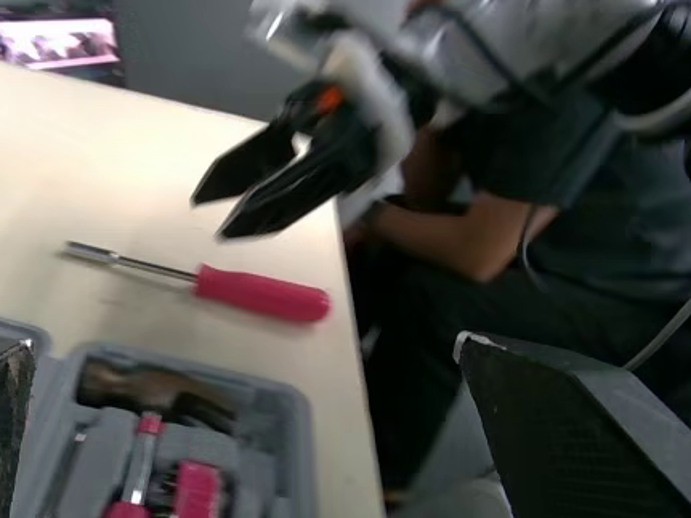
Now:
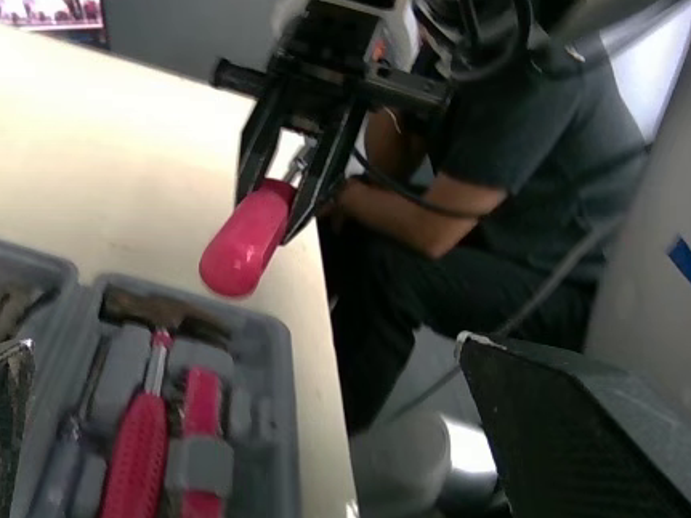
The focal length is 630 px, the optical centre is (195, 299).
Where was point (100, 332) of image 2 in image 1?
[73, 421]
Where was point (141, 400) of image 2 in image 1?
[118, 510]
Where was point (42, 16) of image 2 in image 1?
[53, 54]
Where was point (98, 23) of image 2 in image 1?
[113, 57]
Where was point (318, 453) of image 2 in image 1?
out of view
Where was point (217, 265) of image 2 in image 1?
moved
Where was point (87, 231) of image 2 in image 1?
[73, 288]
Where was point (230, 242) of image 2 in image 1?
moved
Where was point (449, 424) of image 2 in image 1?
hidden
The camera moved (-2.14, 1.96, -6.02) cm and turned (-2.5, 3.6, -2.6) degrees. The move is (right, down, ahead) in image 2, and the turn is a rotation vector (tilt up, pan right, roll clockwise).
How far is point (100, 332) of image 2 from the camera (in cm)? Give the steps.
Same point in image 1: (73, 421)
Lens distortion: small
Without the rotation = (73, 421) rotated by (2.5, -3.6, 2.6) degrees = (28, 388)
Disparity in x = 28 - 100 = -72 px
Pixels from centre = 28 - 195 = -167 px
Depth = (focal length * move right - pixels from centre * move ahead) / disparity = (630 * (-2.14) - (-167) * (-6.02)) / (-72) = (-1348.2 - 1005.34) / (-72) = -2353.54 / (-72) = 32.7 cm
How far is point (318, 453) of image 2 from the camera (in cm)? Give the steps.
Same point in image 1: out of view, so can't triangulate
Depth: about 31.8 cm
